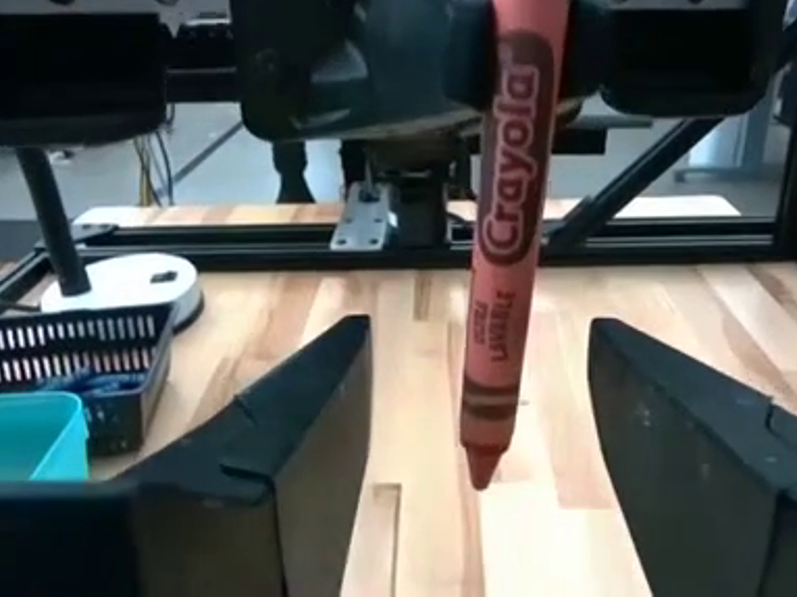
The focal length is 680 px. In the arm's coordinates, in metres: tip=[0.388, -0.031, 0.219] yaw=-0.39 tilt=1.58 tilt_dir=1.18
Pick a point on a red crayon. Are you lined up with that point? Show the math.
Red crayon: pixel (504, 161)
Going straight down, the gripper lands at: (484, 346)
Offset right in the image: about -0.001 m
Offset up in the image: about -0.020 m, after correcting for the viewing angle (in raw pixels, the point is above the landing spot)
Image right, in the arm's axes = (cos(yaw), sin(yaw)) = (cos(-0.39), sin(-0.39)) = (0.925, -0.380)
Image up, in the arm's axes = (-sin(yaw), cos(yaw)) = (0.380, 0.925)
Move = offset right * image right + offset up * image up = -0.001 * (0.925, -0.380) + (-0.020) * (0.380, 0.925) = (-0.009, -0.018) m
New position = tip + move = (0.388, -0.031) + (-0.009, -0.018) = (0.379, -0.049) m
Length of the move = sqrt((-0.009)^2 + (-0.018)^2) = 0.02012 m
Lined up (within 0.02 m)? 0.02012 >= 0.02, so no
